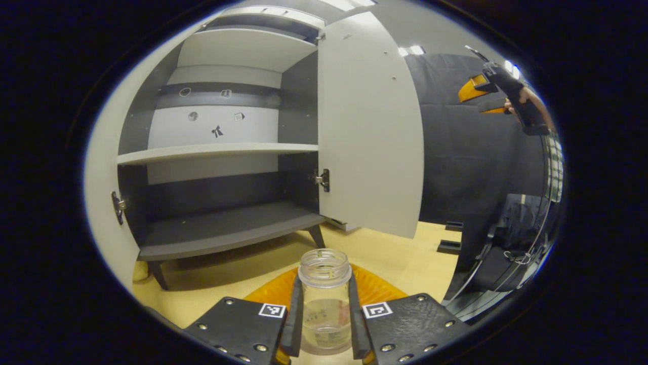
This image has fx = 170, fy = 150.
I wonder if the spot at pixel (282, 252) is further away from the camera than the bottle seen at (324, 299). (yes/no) yes
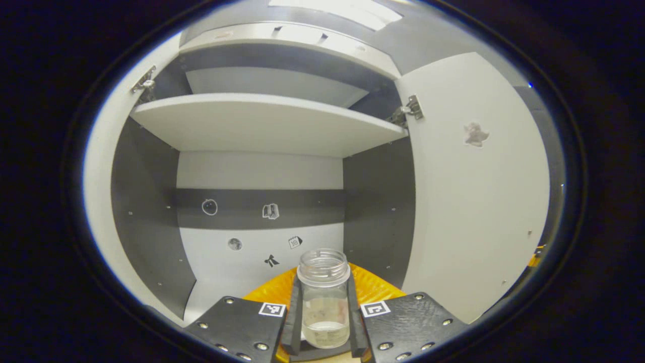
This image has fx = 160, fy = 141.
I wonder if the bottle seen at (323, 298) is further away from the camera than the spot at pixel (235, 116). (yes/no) no
